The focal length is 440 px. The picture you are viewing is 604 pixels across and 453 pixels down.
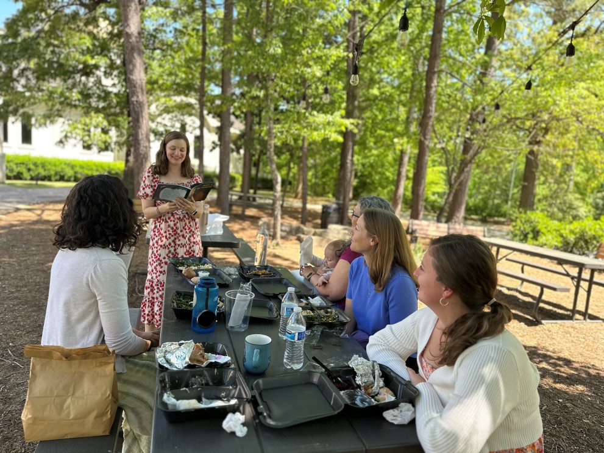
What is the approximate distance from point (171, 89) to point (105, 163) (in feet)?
42.5

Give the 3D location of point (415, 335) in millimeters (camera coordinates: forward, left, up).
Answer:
(2090, -543, -523)

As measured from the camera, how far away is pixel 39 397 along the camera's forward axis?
173 cm

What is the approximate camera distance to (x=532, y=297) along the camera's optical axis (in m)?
7.43

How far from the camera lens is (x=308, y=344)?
2.26 m

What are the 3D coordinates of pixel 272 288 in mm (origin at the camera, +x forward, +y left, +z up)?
(3223, 221, -455)

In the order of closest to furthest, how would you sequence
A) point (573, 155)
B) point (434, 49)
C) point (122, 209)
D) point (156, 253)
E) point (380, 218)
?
point (122, 209), point (380, 218), point (156, 253), point (434, 49), point (573, 155)

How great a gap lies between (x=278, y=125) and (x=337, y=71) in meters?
3.20

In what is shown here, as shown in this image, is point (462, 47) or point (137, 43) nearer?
point (137, 43)

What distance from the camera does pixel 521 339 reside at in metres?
5.32

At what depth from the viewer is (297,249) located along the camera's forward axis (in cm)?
971

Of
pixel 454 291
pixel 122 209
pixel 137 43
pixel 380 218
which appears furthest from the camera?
pixel 137 43

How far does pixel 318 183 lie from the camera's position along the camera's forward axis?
28.1 m

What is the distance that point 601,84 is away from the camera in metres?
12.3

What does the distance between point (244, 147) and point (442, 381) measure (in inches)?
533

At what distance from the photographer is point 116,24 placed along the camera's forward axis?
11.6 m

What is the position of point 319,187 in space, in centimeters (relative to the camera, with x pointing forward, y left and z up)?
(2828, -115, 253)

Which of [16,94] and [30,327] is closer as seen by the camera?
[30,327]

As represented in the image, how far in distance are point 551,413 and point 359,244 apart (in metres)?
2.42

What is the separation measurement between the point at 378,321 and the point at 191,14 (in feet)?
39.3

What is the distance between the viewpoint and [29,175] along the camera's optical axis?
19969 mm

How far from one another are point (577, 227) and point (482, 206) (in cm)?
1319

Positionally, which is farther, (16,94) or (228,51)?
(16,94)
